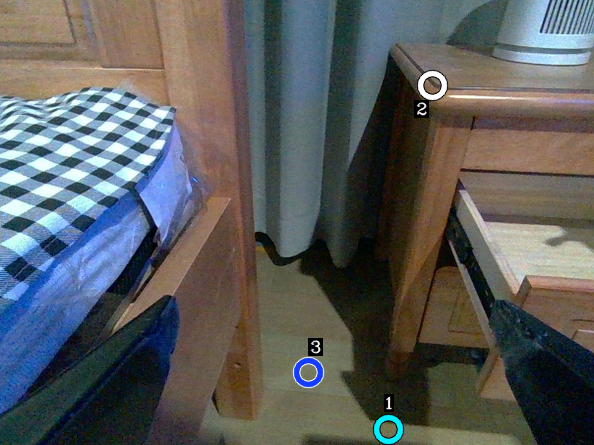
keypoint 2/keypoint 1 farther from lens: Keypoint 1.
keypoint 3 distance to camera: 27 inches.
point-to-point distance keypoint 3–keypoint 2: 20 inches.
